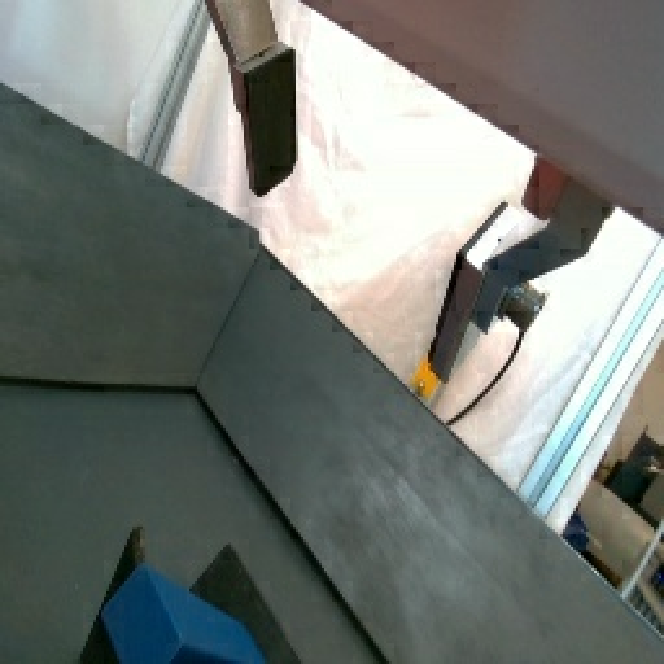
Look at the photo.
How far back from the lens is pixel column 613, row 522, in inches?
The camera is 76.0 in from pixel column 613, row 522.

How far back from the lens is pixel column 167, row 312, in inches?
The camera is 19.7 in from pixel column 167, row 312.

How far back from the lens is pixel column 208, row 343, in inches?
The camera is 21.8 in from pixel column 208, row 343.

